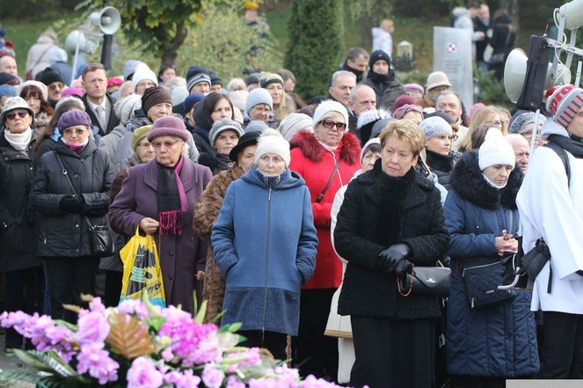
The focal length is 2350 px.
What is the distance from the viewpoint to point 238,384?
6.91 m

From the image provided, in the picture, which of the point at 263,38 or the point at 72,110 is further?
the point at 263,38

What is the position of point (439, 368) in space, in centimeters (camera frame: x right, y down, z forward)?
(107, 126, 1698)

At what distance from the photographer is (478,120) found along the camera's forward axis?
66.3 ft

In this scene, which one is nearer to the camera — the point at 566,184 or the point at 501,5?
the point at 566,184

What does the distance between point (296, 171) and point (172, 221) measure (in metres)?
1.15

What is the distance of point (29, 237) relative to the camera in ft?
64.8

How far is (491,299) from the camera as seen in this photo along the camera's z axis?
1564 cm

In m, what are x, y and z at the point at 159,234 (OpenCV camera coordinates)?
(-0.92, 0.28, 16.41)

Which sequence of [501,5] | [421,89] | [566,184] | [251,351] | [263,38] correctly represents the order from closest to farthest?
[251,351], [566,184], [421,89], [263,38], [501,5]

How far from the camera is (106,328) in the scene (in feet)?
22.4

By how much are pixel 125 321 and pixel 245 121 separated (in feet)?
50.3

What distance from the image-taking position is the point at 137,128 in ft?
60.5

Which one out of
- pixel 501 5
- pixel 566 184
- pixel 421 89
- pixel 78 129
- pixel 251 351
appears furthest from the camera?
pixel 501 5

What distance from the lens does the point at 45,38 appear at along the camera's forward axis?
4135 cm

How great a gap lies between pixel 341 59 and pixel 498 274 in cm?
2415

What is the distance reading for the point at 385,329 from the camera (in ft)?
46.0

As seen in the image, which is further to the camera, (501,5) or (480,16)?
(501,5)

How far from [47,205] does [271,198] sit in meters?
3.67

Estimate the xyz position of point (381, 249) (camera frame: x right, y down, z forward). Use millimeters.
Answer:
(529, 326, 13875)

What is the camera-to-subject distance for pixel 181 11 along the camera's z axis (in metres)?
32.3

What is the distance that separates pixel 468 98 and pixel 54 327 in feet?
101

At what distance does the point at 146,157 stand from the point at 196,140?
2016 mm
